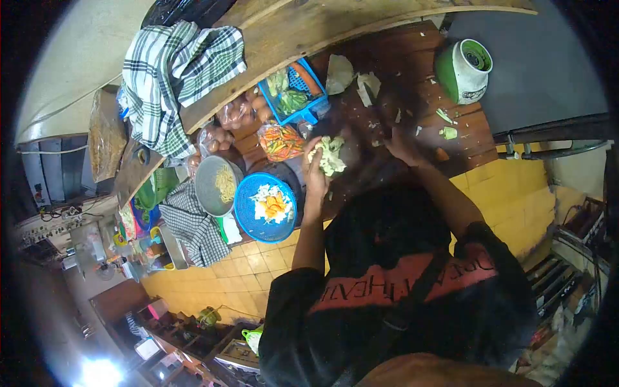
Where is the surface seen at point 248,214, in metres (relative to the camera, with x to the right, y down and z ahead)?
(-0.241, 0.072, 0.681)

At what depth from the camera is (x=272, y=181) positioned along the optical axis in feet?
2.230

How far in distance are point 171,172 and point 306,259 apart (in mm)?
812

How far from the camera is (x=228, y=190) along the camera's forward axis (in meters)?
0.743

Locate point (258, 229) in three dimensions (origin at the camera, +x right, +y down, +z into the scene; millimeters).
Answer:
(-201, 122, 669)

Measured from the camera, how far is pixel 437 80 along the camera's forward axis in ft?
1.612

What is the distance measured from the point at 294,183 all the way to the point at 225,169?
0.293m

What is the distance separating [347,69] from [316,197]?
408mm

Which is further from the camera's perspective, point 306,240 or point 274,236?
point 274,236

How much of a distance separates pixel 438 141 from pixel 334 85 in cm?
37.2

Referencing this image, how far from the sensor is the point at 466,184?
1142 mm

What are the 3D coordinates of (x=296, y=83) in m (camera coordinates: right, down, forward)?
(-0.070, -0.403, 0.636)

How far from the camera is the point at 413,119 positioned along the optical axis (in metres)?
0.546

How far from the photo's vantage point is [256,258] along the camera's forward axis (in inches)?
66.72

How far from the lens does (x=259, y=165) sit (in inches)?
28.22

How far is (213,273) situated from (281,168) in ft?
6.206

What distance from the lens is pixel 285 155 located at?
635 millimetres

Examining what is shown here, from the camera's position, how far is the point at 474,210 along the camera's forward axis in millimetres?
324

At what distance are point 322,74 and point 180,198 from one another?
778mm
